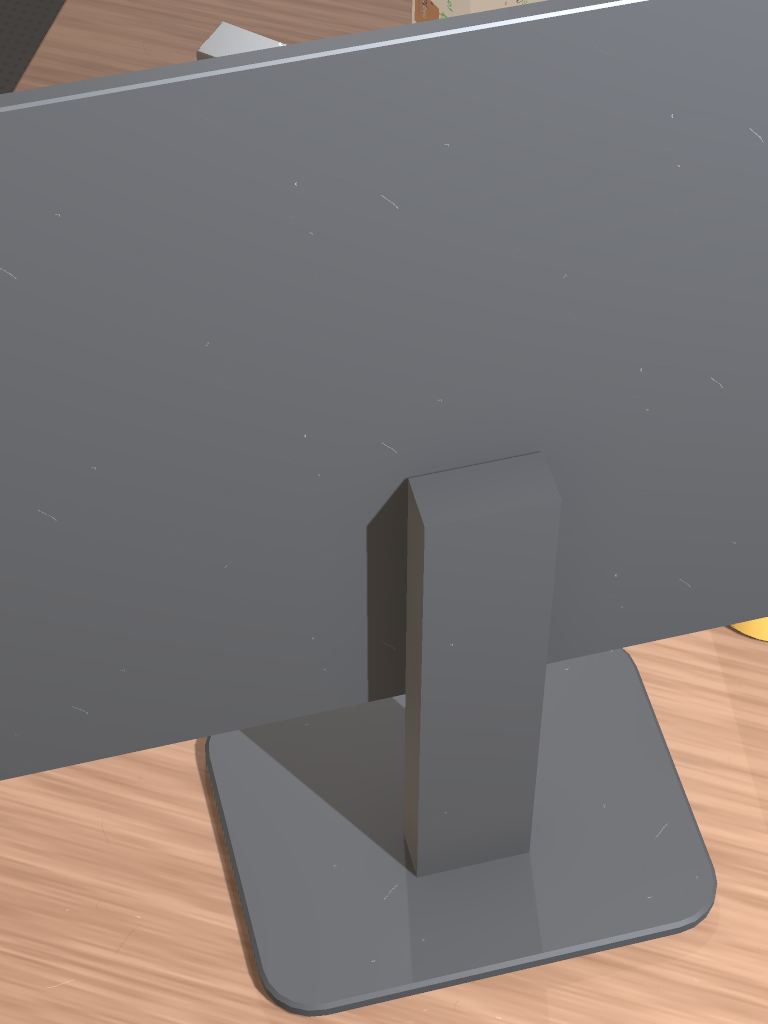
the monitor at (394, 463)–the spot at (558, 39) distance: 8 inches.
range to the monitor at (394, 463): 39 inches.
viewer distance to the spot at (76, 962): 46 inches.
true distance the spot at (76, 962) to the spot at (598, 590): 12 inches.
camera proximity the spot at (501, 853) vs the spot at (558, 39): The spot at (558, 39).
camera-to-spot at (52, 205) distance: 33 inches.
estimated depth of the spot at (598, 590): 43 inches.
